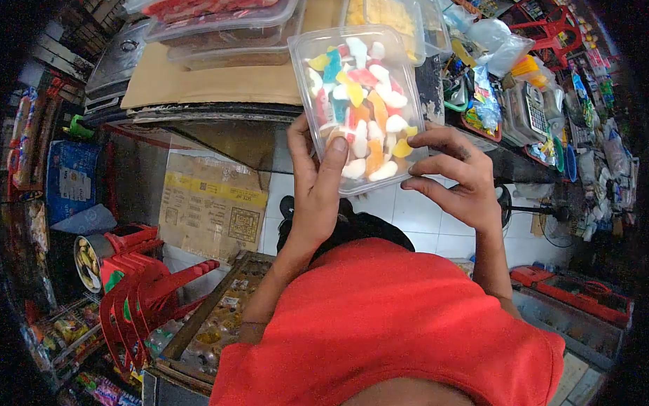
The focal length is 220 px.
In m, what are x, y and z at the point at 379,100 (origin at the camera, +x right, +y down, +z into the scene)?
(0.056, -0.104, 0.198)

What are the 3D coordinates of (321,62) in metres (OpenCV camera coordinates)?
(-0.003, -0.142, 0.185)

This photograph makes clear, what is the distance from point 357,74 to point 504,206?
6.427 ft

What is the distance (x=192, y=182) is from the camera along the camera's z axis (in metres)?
1.207

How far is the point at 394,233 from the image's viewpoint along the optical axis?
1.652 ft

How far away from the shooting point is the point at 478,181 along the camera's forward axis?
15.3 cm

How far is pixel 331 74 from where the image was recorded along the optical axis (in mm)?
185

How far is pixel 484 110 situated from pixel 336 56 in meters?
0.649

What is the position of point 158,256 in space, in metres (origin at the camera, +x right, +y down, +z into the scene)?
(-1.211, 0.387, 1.185)

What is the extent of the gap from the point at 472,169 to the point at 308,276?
0.195 meters

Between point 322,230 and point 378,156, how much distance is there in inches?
3.64

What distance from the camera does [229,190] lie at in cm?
123.4

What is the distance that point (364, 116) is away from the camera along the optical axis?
0.205 m

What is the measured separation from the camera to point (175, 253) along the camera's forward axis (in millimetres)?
1215

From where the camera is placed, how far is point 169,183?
1.171 m

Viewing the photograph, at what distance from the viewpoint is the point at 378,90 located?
19.5cm
